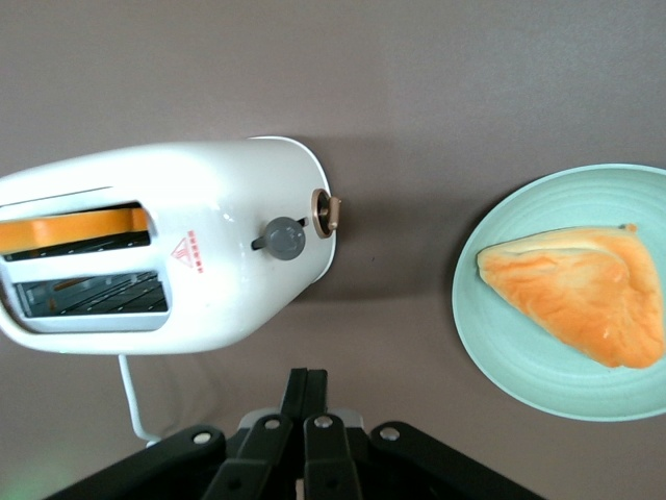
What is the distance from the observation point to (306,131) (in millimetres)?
350

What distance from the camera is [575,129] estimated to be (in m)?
0.29

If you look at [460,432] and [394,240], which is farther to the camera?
[460,432]

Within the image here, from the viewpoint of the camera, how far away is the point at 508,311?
33.4cm

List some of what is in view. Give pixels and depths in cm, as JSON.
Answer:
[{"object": "triangular pastry", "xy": [577, 293], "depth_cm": 27.3}, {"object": "cream-white toaster", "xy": [209, 188], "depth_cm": 21.7}, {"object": "pale green plate", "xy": [520, 353], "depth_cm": 33.9}, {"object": "toaster button", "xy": [327, 214], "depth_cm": 32.1}, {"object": "grey round dial", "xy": [283, 238], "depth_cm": 21.9}]

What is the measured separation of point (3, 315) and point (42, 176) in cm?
11.6

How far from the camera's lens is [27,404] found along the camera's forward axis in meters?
0.56

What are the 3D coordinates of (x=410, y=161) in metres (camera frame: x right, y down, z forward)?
(0.060, -0.073, 0.331)

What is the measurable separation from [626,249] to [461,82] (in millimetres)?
168

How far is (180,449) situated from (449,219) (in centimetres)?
28.0

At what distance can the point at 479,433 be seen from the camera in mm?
374

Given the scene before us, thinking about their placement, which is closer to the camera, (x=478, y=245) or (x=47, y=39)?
(x=478, y=245)

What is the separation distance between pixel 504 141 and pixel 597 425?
254mm

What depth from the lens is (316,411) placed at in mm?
121

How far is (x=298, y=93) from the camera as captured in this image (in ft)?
1.13

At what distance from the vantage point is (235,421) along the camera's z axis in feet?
1.50

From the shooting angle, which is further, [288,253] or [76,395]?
[76,395]

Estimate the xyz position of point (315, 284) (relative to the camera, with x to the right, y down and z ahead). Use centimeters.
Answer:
(-2.1, 3.2, 38.5)
